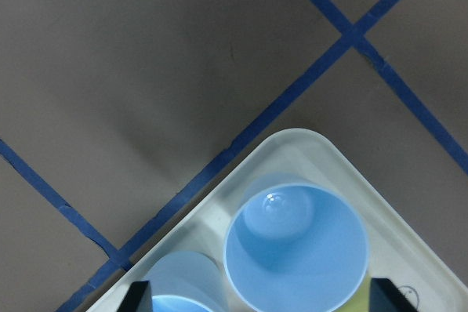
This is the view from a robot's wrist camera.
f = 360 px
Query: The corner blue cup at pixel <296, 255>: still ahead of the fingertips after they advance 4 cm in the direction they face?
Result: Yes
Query: Where's the corner blue cup at pixel <296, 255> relative to the claw, left or right? Use a full sentence.
Result: To line up with the corner blue cup at pixel <296, 255>, the gripper must shift right.
